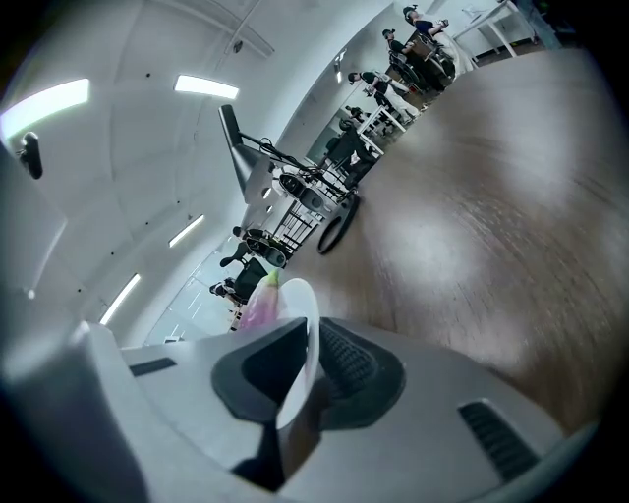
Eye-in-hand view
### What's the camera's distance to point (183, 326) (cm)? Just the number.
272.6

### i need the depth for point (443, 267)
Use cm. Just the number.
11.6

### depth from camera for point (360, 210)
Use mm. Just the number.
375

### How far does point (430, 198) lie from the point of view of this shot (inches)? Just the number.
6.8

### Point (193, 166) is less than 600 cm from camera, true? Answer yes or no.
yes

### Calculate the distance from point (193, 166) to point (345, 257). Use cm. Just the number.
409.5

